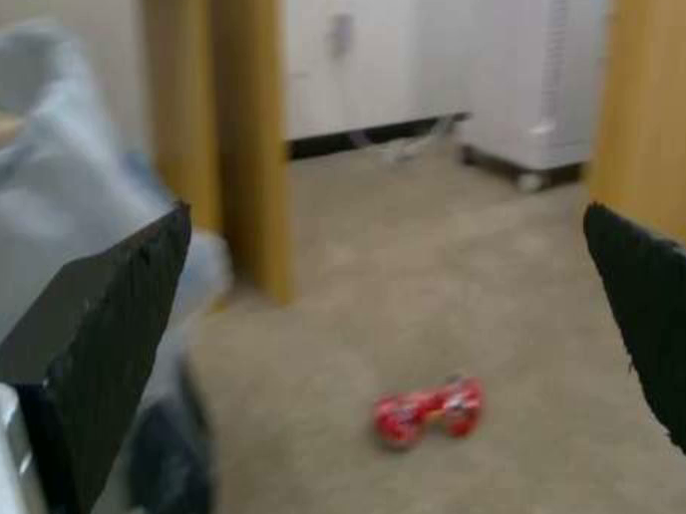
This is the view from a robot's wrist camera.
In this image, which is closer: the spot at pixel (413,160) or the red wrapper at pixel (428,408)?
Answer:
red wrapper at pixel (428,408)
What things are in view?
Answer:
Red object, pale plastic bag, wooden panels, white cabinets, floor
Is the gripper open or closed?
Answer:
Open
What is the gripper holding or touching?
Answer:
The gripper doesn't appear to be holding anything.
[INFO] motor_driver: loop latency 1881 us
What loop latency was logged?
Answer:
1881 us
